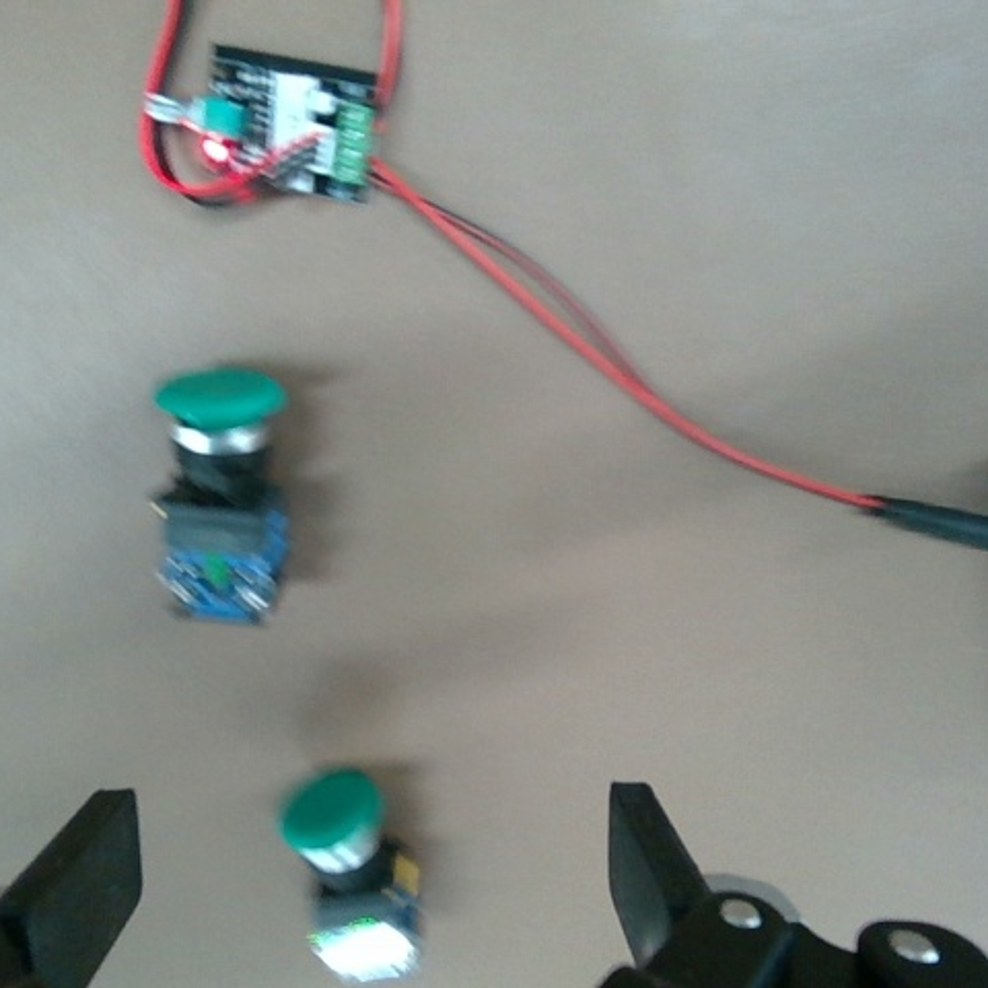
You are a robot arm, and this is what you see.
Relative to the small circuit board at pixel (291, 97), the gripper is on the right.
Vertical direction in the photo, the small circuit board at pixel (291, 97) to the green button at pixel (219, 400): down.
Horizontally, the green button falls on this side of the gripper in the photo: left
